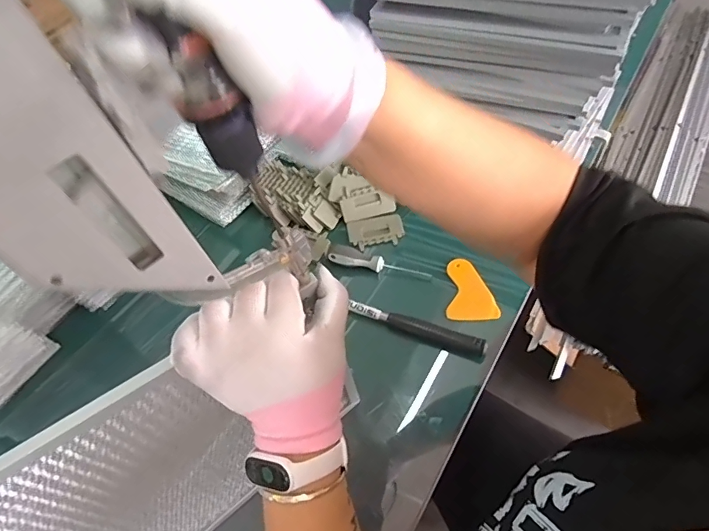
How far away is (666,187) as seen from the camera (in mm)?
936

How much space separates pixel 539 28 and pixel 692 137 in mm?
653

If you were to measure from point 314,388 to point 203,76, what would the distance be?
0.204 metres

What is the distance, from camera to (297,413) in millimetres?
308

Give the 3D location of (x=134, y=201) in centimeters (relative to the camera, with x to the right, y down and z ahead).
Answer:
(-9.9, -2.9, 20.7)

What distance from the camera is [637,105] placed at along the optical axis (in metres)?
1.005

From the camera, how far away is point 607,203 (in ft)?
0.994

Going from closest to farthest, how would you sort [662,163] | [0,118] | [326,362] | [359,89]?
1. [0,118]
2. [359,89]
3. [326,362]
4. [662,163]

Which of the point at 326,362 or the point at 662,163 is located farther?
the point at 662,163

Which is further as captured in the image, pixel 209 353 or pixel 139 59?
pixel 209 353

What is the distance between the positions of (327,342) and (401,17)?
1.667ft

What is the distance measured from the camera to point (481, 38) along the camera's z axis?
1.951 ft

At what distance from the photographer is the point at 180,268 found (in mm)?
241

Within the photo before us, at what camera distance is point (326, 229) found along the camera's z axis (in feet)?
2.339

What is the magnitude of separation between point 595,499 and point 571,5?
0.532m

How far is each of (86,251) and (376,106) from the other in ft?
0.500

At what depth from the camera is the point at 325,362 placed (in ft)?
1.041

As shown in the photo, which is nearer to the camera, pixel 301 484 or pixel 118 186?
pixel 118 186

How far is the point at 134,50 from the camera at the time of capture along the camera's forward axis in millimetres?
174

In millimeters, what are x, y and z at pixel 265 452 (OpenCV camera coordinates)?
(-62, 132, 320)

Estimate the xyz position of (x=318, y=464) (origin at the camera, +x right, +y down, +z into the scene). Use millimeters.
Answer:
(-25, 140, 316)

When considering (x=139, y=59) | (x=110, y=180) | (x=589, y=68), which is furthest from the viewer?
(x=589, y=68)

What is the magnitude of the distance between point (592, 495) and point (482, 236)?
0.182 metres
